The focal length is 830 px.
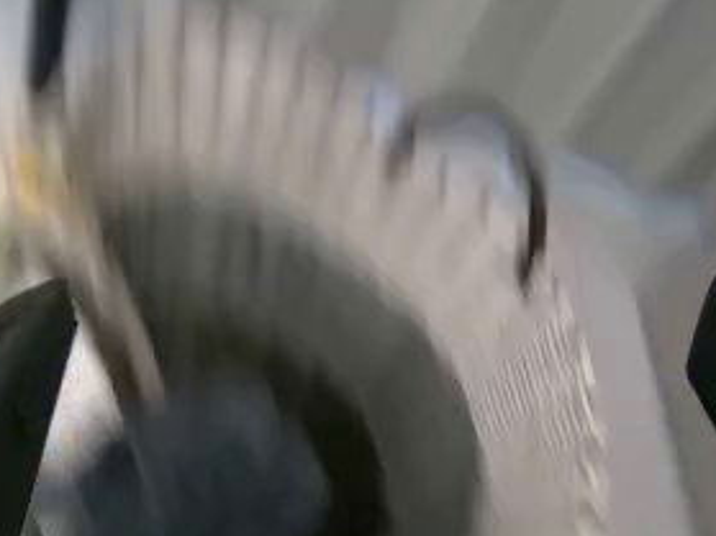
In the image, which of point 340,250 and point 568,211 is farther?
point 568,211

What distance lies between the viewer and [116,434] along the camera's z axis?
39.9 centimetres

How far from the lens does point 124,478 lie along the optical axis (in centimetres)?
39.5

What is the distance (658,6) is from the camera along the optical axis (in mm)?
1176

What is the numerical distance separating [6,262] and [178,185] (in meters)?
0.31

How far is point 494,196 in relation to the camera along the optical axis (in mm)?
575

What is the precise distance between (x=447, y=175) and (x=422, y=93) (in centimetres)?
75.1

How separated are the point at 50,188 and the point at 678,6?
1.02 metres

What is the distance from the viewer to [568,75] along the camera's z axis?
1.27 meters

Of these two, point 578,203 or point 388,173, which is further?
point 578,203

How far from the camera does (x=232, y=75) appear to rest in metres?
0.66

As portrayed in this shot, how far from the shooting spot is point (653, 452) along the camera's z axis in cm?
117.8

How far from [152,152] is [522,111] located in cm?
78.9

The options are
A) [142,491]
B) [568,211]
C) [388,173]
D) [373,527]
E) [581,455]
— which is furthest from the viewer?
[568,211]

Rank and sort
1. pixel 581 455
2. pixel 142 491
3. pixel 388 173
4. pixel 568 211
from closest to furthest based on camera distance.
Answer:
pixel 142 491 → pixel 581 455 → pixel 388 173 → pixel 568 211

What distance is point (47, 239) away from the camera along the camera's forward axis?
41.1 cm

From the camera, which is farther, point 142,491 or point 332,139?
point 332,139

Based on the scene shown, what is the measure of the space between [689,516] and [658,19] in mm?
684

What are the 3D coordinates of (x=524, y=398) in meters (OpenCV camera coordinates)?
(0.115, 0.092, 0.581)

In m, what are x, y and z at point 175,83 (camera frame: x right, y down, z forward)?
(-0.147, -0.147, 0.665)

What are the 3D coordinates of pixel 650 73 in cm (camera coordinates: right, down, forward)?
(43.4, -29.1, 128.2)

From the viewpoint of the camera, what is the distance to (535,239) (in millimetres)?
565

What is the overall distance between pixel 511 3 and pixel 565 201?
0.40 metres
